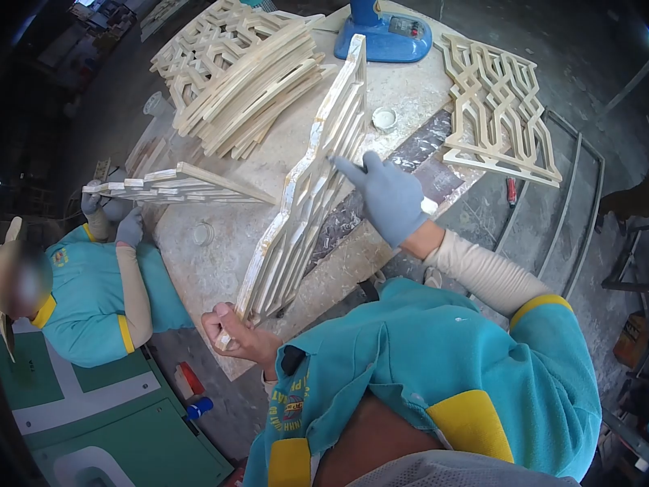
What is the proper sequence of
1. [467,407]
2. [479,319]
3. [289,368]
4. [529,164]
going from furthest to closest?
[529,164], [289,368], [479,319], [467,407]

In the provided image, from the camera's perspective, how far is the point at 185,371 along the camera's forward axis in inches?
62.65

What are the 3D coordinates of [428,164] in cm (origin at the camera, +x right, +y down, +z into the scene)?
(23.8, -18.3, 51.8)

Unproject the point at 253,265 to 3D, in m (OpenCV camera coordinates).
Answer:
(-0.082, 0.026, 0.282)

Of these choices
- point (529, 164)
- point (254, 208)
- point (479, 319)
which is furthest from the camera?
point (254, 208)

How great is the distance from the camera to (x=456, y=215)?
1268 mm

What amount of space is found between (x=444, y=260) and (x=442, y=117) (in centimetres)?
43.1

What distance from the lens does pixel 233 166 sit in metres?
0.665

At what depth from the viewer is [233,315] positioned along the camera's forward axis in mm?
271

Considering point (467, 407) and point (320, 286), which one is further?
point (320, 286)

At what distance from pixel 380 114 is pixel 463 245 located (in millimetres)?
401

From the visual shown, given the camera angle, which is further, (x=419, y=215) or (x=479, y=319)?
(x=419, y=215)

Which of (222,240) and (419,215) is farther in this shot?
(222,240)

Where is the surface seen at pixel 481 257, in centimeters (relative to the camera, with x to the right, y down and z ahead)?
(20.9, 1.8, 28.4)

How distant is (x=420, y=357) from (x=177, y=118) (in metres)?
0.565

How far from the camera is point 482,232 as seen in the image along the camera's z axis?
120.6 centimetres

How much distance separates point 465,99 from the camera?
46.3 cm

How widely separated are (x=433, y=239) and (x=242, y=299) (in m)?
0.249

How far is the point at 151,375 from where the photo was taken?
1.411 m

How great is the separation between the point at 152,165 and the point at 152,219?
224mm

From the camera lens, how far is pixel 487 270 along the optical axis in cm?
27.6

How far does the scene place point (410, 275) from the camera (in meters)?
1.315

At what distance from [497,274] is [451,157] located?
0.313 meters
